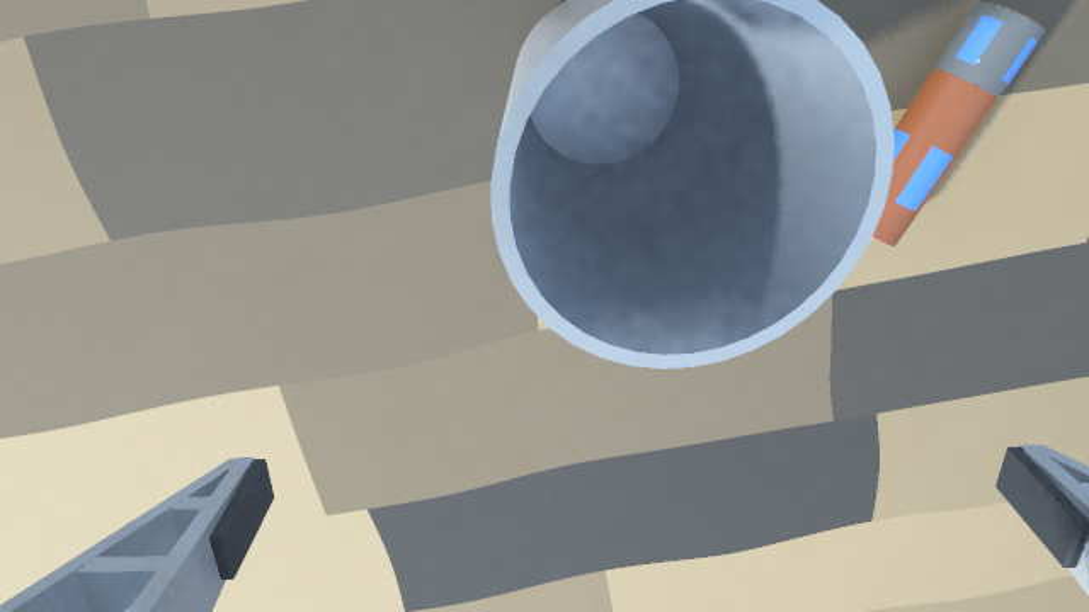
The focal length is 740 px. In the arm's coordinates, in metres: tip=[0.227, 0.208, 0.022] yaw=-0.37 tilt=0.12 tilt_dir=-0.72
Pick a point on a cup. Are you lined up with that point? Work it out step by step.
Cup: at (688, 172)
Going straight down, the gripper lands at: (578, 302)
Gap right in the image ≈ 0.035 m
Gap up in the image ≈ 0.007 m
Image right, in the arm's axes = (cos(yaw), sin(yaw)) = (cos(-0.37), sin(-0.37)) = (0.932, -0.362)
Image up, in the arm's axes = (-sin(yaw), cos(yaw)) = (0.362, 0.932)
Move = gap right * image right + gap up * image up = 0.035 * (0.932, -0.362) + 0.007 * (0.362, 0.932) = (0.035, -0.006) m
New position = tip + move = (0.227, 0.208) + (0.035, -0.006) = (0.262, 0.202) m
Length of the move = sqrt(0.035^2 + (-0.006)^2) = 0.036 m
Lined up (within 0.02 m)? 0.036 >= 0.02, so no
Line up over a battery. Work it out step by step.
Battery: at (952, 107)
Going straight down, the gripper lands at: (578, 302)
Gap right in the image ≈ 0.108 m
Gap up in the image ≈ 0.016 m
Image right, in the arm's axes = (cos(yaw), sin(yaw)) = (cos(-0.37), sin(-0.37)) = (0.932, -0.362)
Image up, in the arm's axes = (-sin(yaw), cos(yaw)) = (0.362, 0.932)
Move = gap right * image right + gap up * image up = 0.108 * (0.932, -0.362) + 0.016 * (0.362, 0.932) = (0.106, -0.024) m
New position = tip + move = (0.227, 0.208) + (0.106, -0.024) = (0.333, 0.184) m
Length of the move = sqrt(0.106^2 + (-0.024)^2) = 0.109 m
Lined up before moving (within 0.02 m)? 0.109 >= 0.02, so no
